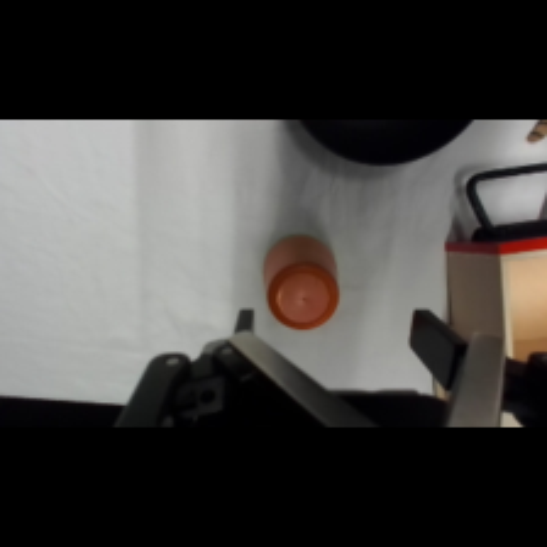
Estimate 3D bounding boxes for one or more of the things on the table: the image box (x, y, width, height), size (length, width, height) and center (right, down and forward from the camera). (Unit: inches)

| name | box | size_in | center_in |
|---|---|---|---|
| orange cup | [264, 237, 75, 93] | [2.9, 2.7, 3.4] | [1.0, 0.1, 11.6] |

